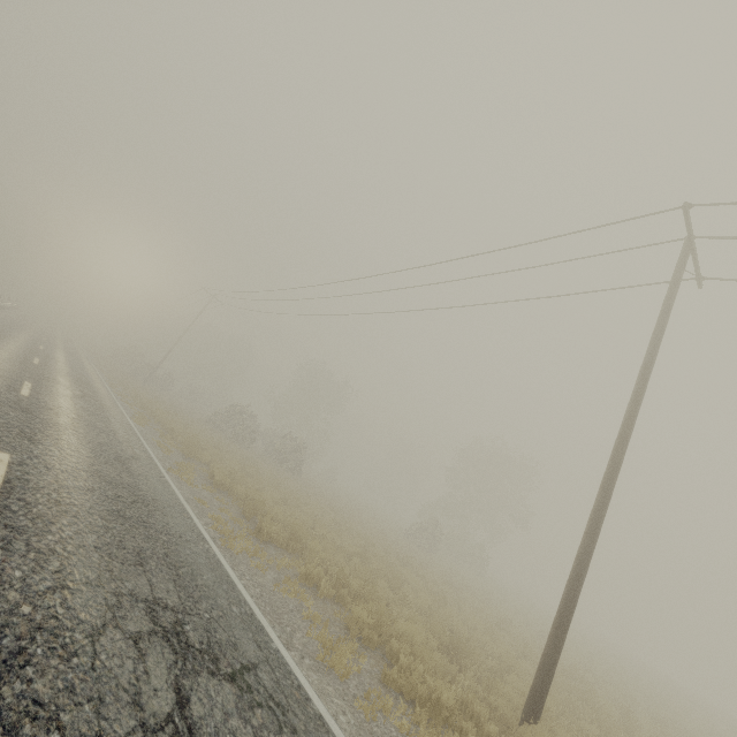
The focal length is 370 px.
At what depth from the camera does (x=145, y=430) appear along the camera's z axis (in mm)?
16219

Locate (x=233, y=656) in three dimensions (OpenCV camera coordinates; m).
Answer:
(-1.56, 3.32, 4.25)

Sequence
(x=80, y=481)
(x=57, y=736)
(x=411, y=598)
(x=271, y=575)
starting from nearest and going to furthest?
(x=57, y=736)
(x=80, y=481)
(x=271, y=575)
(x=411, y=598)

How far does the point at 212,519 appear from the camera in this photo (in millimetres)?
9273

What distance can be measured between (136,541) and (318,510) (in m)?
13.7

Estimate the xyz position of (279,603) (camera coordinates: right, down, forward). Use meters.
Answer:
(-1.64, 4.34, 6.79)

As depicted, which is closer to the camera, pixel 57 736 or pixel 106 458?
pixel 57 736

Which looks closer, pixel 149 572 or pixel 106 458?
pixel 149 572

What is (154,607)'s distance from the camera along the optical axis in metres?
4.28

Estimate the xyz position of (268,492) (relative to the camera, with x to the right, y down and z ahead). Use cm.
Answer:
(-432, 537, 1598)

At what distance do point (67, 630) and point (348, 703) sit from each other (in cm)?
370

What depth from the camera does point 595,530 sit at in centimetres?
757

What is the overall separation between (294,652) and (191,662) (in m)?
2.13

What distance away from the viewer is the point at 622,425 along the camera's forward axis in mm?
8344

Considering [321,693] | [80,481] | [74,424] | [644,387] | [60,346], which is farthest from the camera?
[60,346]

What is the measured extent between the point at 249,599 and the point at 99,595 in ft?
8.49

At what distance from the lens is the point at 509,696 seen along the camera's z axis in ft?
25.4

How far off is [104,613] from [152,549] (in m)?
1.99

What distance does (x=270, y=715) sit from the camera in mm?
3689

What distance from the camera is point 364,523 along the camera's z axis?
2436 centimetres

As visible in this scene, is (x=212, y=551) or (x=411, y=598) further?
(x=411, y=598)
